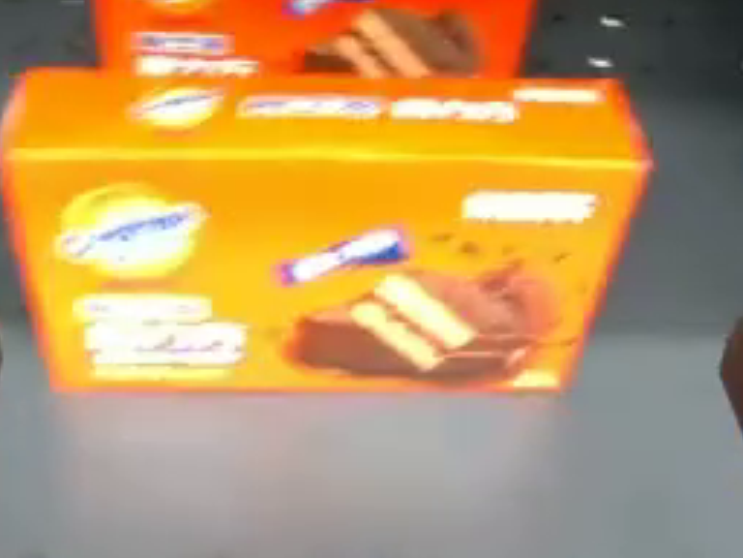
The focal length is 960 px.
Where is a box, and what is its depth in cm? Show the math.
Location: (300, 233)
Endpoints: (9, 228), (621, 234)
Size in the image = √((621 - 9)² + (234 - 228)²) = 612 px
Actual size ≈ 17.6 cm
Depth = focal length · actual size / size in the image = 960 · 17.6 / 612 = 27.6 cm
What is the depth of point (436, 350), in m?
0.317
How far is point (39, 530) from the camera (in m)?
0.290
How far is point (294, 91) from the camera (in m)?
0.265
